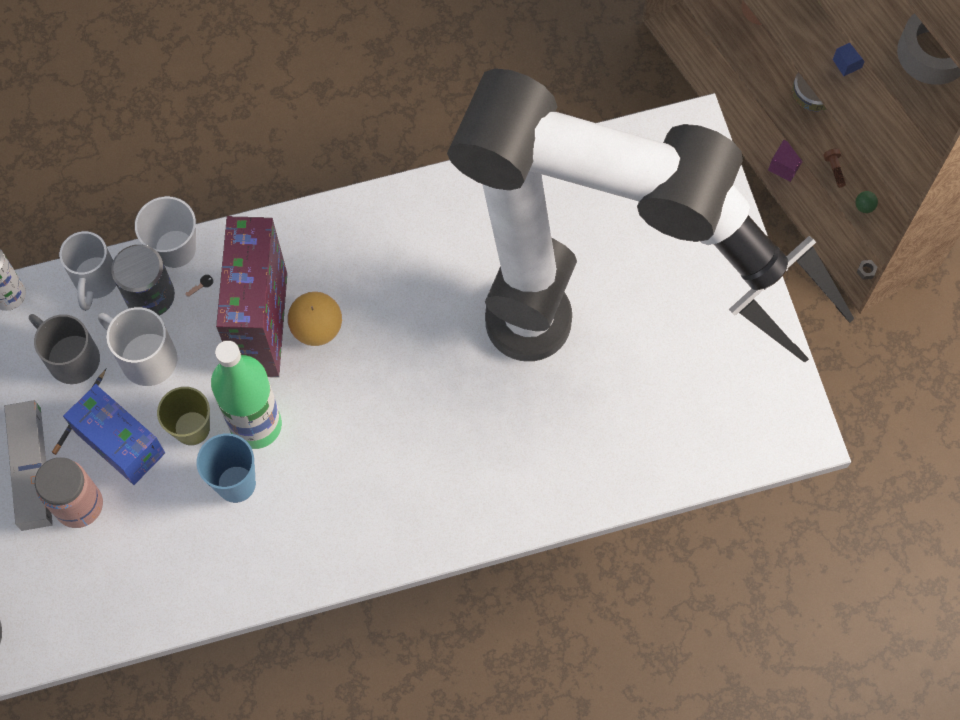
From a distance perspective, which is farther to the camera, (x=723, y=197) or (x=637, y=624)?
(x=637, y=624)

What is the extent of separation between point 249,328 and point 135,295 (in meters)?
0.228

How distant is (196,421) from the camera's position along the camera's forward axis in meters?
2.506

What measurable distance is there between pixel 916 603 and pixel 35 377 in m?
1.587

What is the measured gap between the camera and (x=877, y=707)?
9.930 ft

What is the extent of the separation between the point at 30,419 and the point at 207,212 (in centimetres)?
96.3

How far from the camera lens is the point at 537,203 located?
215.7 centimetres

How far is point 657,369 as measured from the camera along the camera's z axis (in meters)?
2.538

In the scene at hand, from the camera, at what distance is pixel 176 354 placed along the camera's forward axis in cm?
253.6

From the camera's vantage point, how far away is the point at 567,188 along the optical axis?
8.656 feet

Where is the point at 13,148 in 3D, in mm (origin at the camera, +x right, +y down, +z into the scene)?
(-916, -415, 3402)

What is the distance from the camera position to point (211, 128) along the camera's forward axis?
341.7 cm

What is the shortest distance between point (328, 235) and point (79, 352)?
0.407 m

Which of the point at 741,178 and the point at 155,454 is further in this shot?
the point at 741,178

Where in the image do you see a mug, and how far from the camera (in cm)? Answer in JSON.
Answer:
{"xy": [140, 345], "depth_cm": 254.6}

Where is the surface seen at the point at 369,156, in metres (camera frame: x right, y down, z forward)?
(-0.217, -0.399, 3.396)

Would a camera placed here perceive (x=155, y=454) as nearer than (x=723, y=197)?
No

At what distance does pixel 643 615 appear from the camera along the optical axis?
10.114ft
